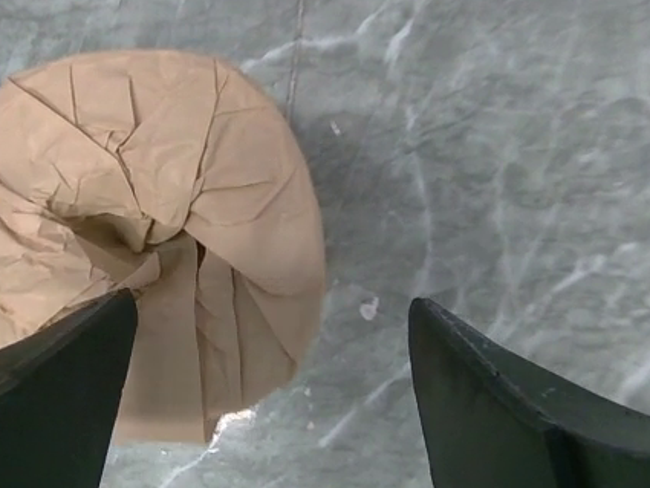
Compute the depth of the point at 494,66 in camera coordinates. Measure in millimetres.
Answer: 263 millimetres
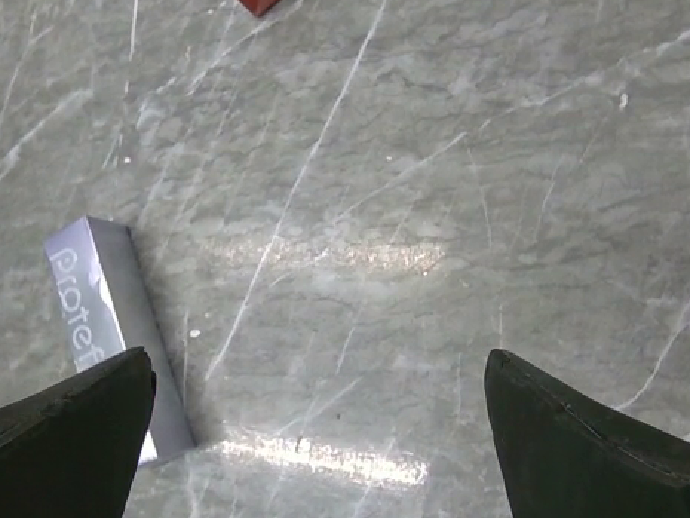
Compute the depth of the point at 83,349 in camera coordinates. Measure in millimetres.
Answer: 374 millimetres
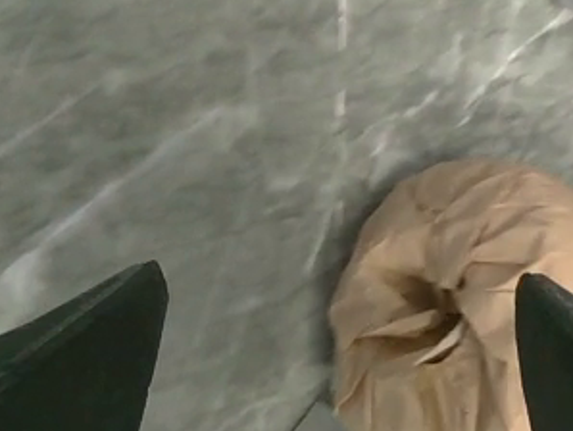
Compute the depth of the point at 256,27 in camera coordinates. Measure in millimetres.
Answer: 253 millimetres
